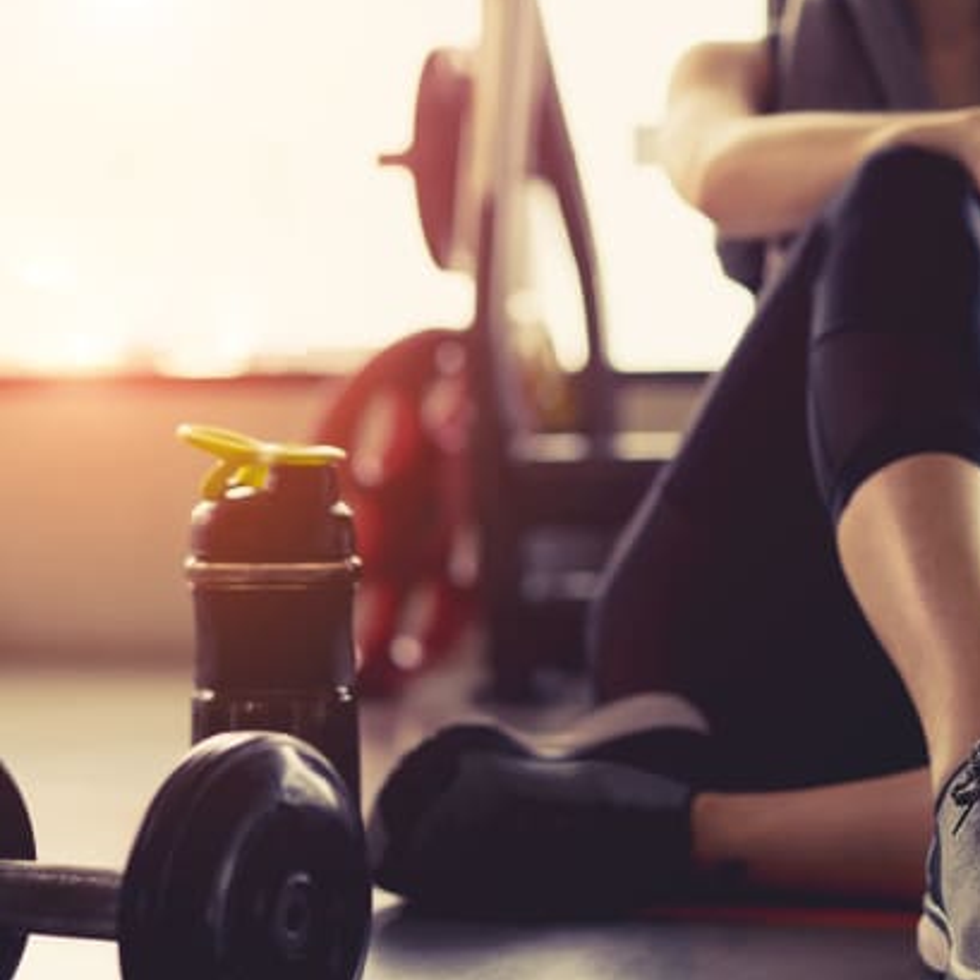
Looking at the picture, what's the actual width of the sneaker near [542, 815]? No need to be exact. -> 0.1 m
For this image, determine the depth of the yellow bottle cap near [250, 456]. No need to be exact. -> 1.5 m
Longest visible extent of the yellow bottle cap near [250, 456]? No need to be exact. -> 0.1 m
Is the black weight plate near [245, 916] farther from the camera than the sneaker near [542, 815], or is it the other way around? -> the sneaker
